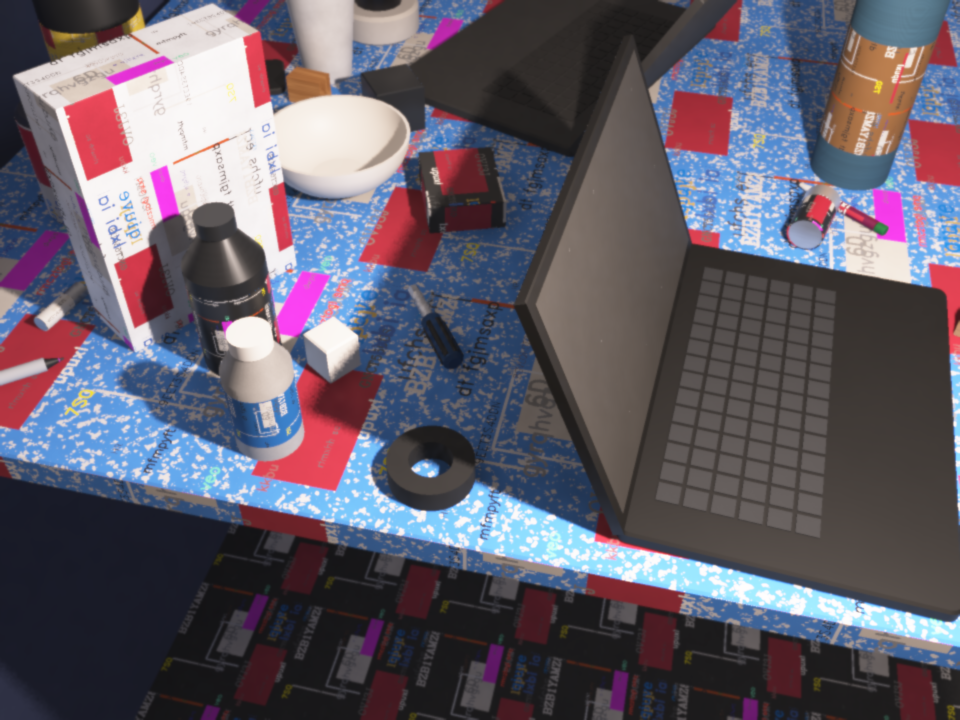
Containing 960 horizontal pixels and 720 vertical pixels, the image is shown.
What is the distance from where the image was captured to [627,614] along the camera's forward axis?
1.70 metres

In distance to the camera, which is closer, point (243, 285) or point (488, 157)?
point (243, 285)

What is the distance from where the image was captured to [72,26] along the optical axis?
0.86 m

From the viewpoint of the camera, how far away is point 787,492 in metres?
0.70

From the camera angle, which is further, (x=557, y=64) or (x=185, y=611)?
(x=185, y=611)

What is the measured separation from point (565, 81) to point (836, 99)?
29.4 centimetres

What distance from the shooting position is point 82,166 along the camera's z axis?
68.5cm

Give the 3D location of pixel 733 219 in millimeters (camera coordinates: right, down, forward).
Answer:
(239, -132, 940)

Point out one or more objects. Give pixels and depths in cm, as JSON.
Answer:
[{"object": "bottle", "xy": [225, 279], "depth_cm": 71.8}, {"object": "battery", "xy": [813, 217], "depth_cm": 88.9}]

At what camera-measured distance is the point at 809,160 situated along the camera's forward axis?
1.01 metres

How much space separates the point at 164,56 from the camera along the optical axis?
702 millimetres

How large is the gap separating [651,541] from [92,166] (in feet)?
1.51

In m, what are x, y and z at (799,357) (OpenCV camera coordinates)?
(0.253, -0.002, 0.791)

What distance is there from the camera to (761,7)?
1254 millimetres

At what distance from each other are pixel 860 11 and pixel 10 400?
782 mm

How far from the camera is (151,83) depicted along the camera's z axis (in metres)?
0.69

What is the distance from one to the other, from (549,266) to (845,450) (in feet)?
0.95

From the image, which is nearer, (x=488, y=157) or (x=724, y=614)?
(x=724, y=614)
